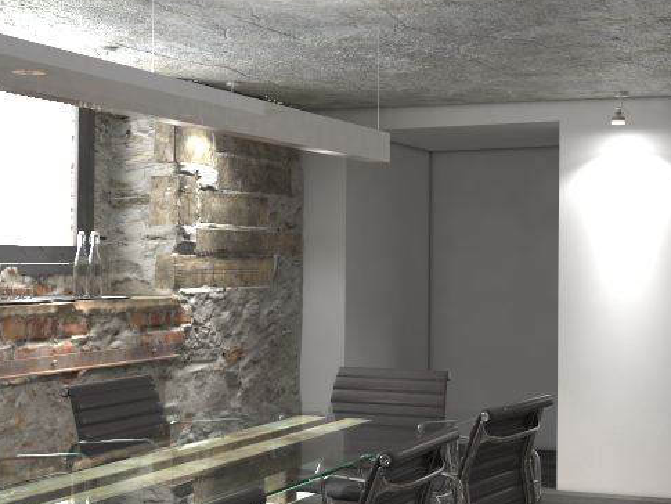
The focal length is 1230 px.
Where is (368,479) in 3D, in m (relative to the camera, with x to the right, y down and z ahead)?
(0.07, 0.50, 2.73)

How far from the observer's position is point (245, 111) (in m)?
3.66

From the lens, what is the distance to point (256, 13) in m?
4.50

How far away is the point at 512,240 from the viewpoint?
8.21 m

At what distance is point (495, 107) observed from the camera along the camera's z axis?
6846mm

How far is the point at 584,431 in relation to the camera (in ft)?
21.7

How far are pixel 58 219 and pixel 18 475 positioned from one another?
9.52 ft

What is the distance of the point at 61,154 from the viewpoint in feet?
19.6

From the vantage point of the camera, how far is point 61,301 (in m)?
5.49

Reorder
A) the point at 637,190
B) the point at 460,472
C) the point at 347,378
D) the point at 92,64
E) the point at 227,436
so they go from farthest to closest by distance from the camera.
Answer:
1. the point at 637,190
2. the point at 347,378
3. the point at 227,436
4. the point at 460,472
5. the point at 92,64

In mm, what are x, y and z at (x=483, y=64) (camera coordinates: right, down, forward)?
(673, -853, 5539)

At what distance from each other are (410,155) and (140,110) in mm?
5061

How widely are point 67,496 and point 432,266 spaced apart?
5.73 m

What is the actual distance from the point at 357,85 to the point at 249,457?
10.5 feet

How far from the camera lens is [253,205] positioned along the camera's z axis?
269 inches

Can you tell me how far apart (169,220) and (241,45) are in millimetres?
1293

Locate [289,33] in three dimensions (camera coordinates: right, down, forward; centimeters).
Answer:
(-18, -86, 490)

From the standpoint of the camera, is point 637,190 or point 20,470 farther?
point 637,190

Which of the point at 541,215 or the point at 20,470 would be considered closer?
the point at 20,470

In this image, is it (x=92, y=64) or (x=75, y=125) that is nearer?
(x=92, y=64)

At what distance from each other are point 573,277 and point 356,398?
2268 millimetres

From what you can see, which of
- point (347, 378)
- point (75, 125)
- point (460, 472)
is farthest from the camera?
point (75, 125)

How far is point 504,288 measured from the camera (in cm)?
824
